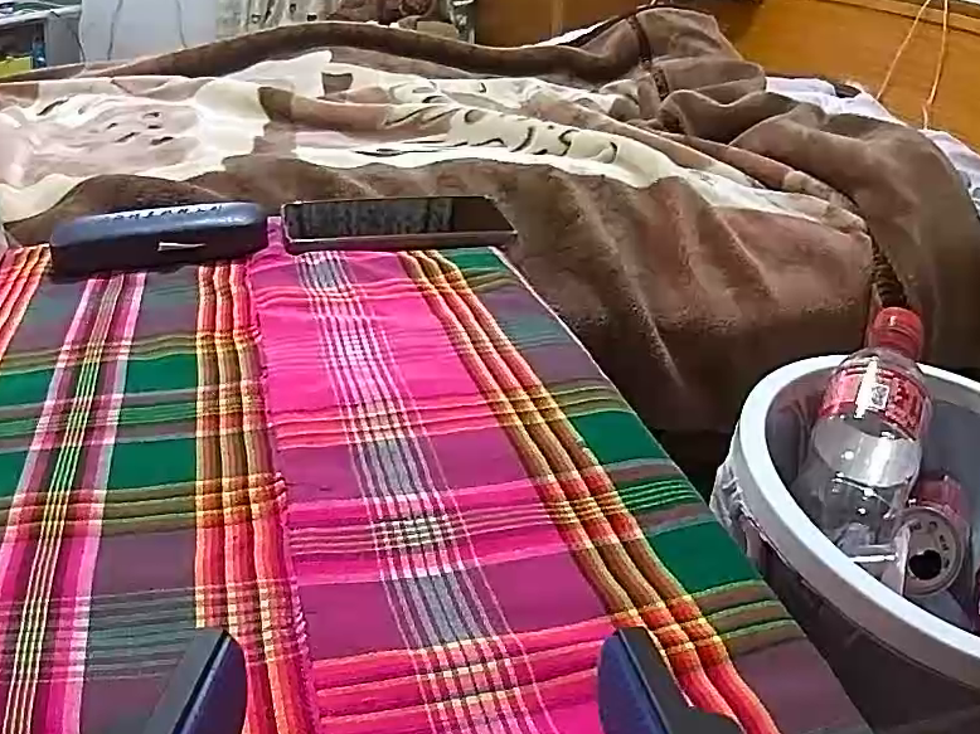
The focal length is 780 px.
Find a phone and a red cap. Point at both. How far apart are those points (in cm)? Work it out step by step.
Phone: at (398, 220), depth ≈ 51.7 cm
Red cap: at (894, 329), depth ≈ 35.4 cm
Offset across the image ≈ 28.3 cm
Depth offset = 51.7 - 35.4 = 16.3 cm
Straight-line distance = sqrt(offset across the image^2 + depth offset^2) = sqrt(28.3^2 + 16.3^2) = 32.7 cm
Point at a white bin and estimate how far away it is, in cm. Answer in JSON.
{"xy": [979, 722], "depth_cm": 21.2}
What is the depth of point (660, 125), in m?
1.12
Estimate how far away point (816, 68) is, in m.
1.46
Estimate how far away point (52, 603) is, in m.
0.23
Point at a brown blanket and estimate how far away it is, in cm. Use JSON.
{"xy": [706, 227], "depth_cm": 76.4}
